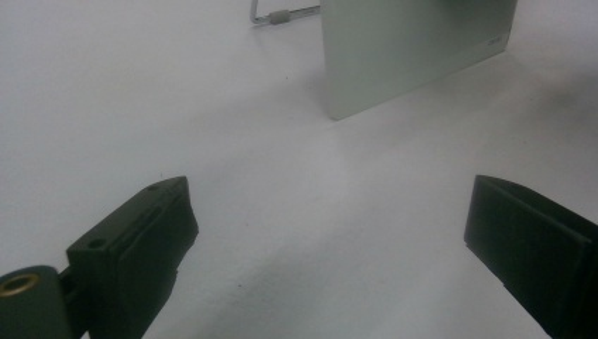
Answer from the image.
distant one of point (542, 58), point (234, 317): Point (542, 58)
distant one of point (395, 137), the thin metal support leg at (278, 16): The thin metal support leg at (278, 16)
distant one of point (429, 129), point (11, 163): Point (429, 129)
distant one of point (564, 308), point (189, 270): Point (189, 270)
the thin metal support leg at (278, 16)–point (542, 58) distance: 257 millimeters
